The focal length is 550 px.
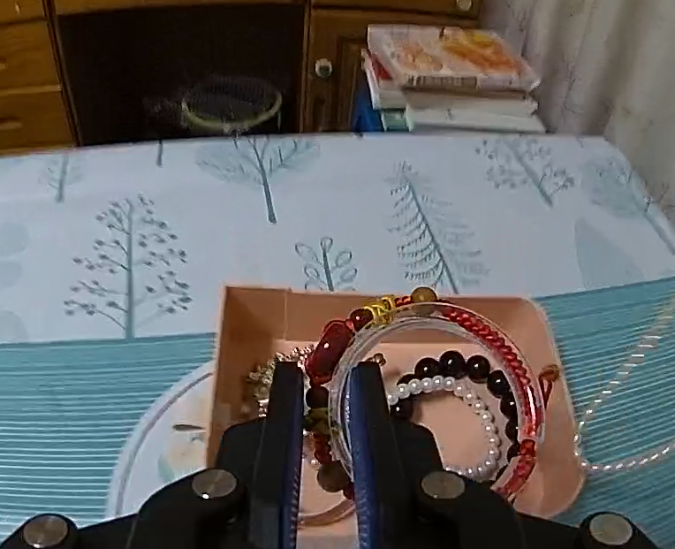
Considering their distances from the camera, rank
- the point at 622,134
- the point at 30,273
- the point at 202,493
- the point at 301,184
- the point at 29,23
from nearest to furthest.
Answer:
1. the point at 202,493
2. the point at 30,273
3. the point at 301,184
4. the point at 622,134
5. the point at 29,23

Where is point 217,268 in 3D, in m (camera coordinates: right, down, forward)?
(-0.079, -0.004, 0.354)

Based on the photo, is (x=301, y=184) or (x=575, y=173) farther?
(x=575, y=173)

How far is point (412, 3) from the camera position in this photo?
93.0 cm

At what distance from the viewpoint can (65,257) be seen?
0.35m

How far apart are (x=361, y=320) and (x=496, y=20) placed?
39.94 inches

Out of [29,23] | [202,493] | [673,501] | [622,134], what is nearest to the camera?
[202,493]

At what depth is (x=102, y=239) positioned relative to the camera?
36.0cm

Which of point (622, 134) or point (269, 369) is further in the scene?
point (622, 134)

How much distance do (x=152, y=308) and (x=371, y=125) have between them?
0.65 meters

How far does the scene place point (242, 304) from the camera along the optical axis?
0.957 feet

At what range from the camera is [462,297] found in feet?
0.96

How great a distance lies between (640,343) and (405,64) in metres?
0.57

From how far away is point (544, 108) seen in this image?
88.1cm

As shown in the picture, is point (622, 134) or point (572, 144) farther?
point (622, 134)

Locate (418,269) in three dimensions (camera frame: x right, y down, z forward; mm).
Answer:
(55, -3, 366)

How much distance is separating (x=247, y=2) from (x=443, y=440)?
2.892 feet

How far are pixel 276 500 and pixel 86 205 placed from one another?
1.195 feet

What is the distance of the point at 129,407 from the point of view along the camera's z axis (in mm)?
282

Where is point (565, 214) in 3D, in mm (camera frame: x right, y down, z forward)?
(188, -47, 417)

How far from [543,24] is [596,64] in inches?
7.27

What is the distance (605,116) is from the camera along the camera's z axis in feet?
2.30

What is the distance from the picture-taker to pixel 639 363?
12.83 inches
